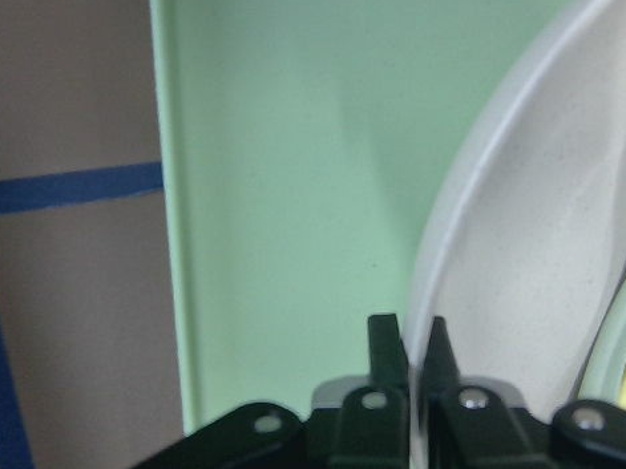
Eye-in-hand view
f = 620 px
Between pixel (327,435) and pixel (582,354), the greater distance from the camera belongs to pixel (582,354).
Seen from the camera, pixel (584,36) lies at a depth of fourteen centimetres.
Of the pair pixel (616,100) and pixel (375,350), the one farther out is pixel (616,100).
The vector from pixel (537,237) to pixel (327,435) has a length of nine centimetres.
Of pixel (319,160) and pixel (537,237), nearest the camera position is pixel (537,237).
The distance of pixel (375,350) from pixel (616,100) is about ten centimetres.
